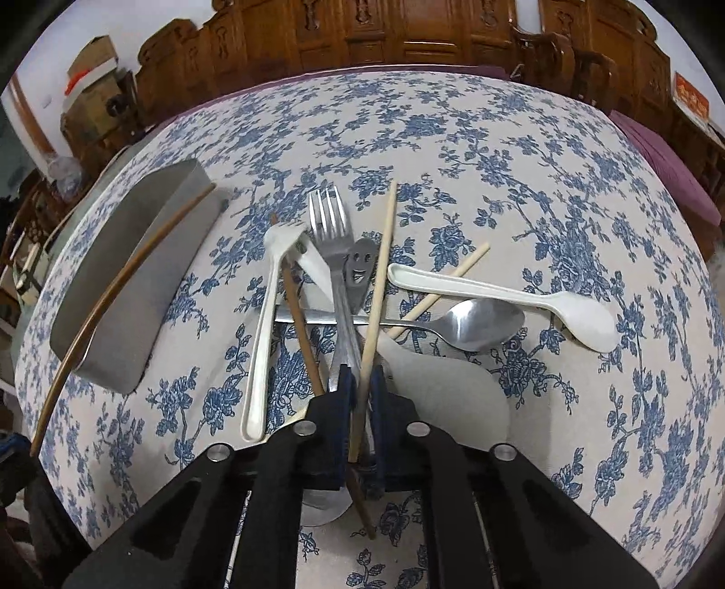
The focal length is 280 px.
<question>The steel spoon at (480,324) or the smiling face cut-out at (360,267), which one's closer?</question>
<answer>the steel spoon</answer>
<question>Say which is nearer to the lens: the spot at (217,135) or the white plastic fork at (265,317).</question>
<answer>the white plastic fork at (265,317)</answer>
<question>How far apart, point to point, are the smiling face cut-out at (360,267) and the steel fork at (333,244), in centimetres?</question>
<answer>around 3.0 cm</answer>
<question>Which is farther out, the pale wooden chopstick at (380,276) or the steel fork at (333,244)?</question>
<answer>the steel fork</answer>
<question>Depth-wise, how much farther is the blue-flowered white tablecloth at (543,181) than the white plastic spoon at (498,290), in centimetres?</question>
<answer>around 4.4 cm</answer>
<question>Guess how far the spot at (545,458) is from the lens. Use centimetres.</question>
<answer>around 10.1 cm</answer>
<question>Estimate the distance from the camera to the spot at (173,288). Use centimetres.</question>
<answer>around 18.8 cm</answer>
